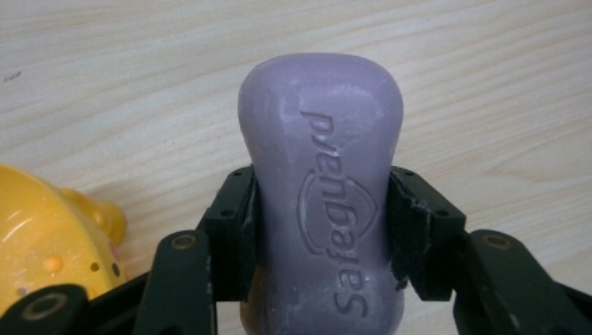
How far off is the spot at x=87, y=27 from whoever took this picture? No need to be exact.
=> 7 inches
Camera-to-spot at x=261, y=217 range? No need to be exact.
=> 3 inches
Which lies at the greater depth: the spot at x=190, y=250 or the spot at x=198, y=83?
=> the spot at x=198, y=83
